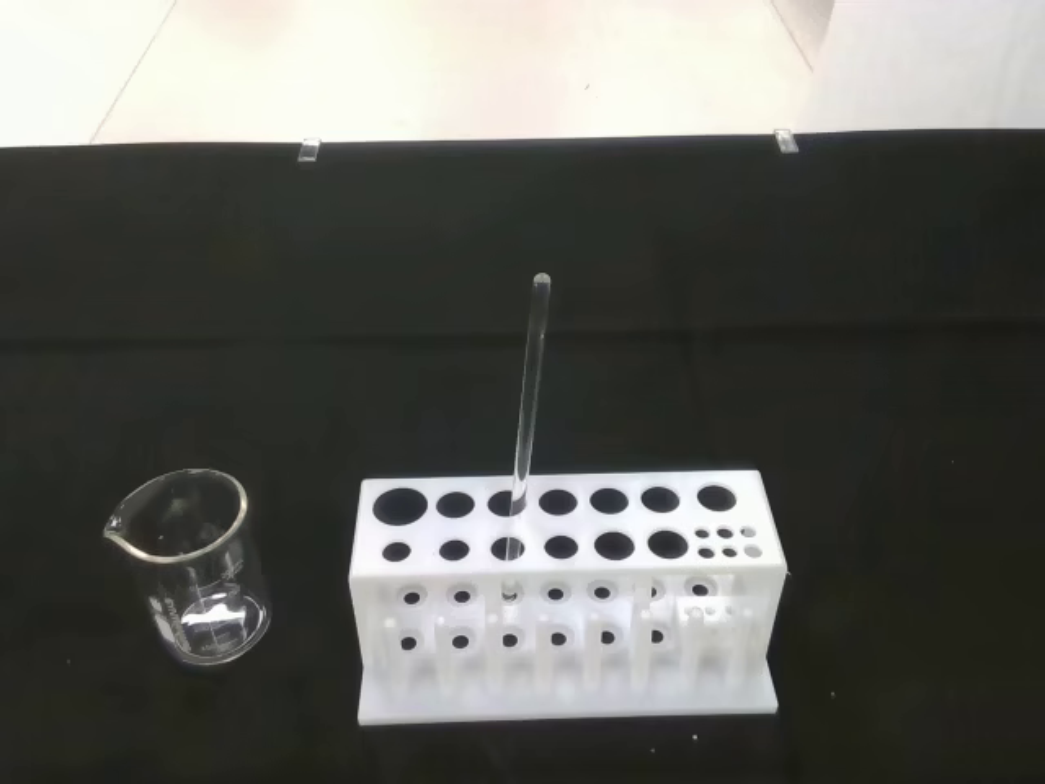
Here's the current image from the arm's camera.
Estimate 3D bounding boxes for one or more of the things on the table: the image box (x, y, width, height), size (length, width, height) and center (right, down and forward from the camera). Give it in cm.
- white test tube rack: [349, 470, 438, 255], [22.4, 9.8, 9.0], [2.3, 11.4, 55.8] cm
- glass beaker: [103, 469, 168, 197], [7.1, 6.7, 9.8], [-18.3, 10.0, 56.8] cm

